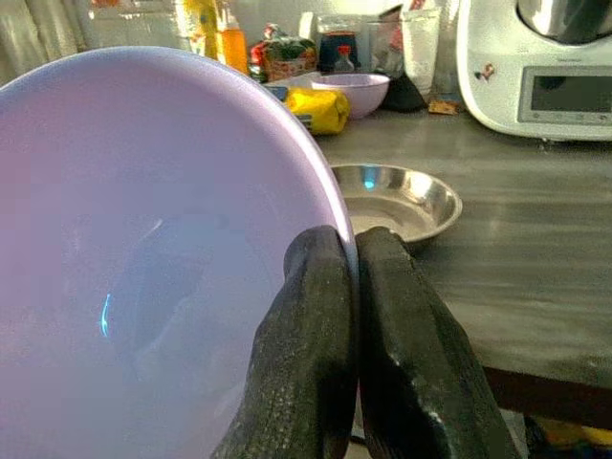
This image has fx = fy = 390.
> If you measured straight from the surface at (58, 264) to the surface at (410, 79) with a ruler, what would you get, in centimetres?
72.3 cm.
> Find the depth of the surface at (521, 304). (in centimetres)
24.6 cm.
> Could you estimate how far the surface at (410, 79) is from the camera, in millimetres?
734 mm.
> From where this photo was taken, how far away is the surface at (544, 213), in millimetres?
351 mm.
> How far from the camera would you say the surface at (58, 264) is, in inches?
5.6 in.
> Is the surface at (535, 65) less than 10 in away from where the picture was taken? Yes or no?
No.
